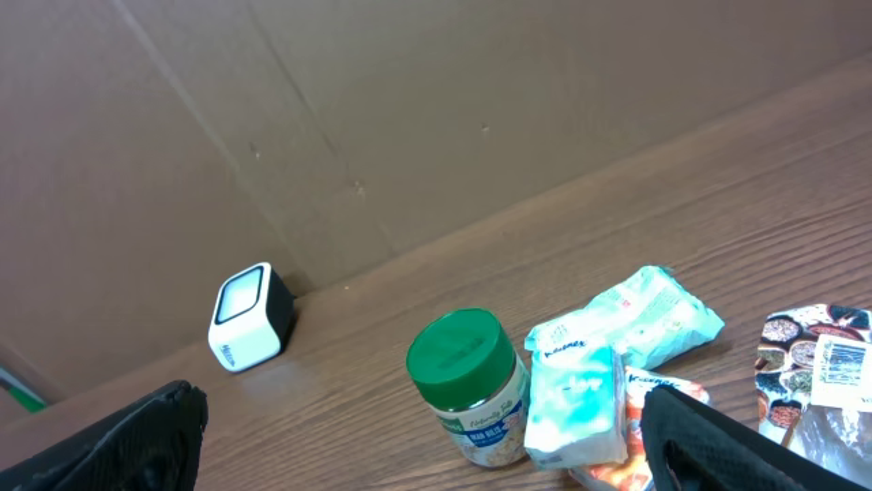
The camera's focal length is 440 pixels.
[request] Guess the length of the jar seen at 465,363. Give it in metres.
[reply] 0.100 metres
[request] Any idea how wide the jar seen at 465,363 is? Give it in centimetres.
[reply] 6.2 centimetres
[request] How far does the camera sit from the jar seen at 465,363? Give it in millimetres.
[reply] 257 millimetres
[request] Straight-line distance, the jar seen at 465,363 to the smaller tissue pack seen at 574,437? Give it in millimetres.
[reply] 69 millimetres
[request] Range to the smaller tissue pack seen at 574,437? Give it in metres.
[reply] 0.226 metres
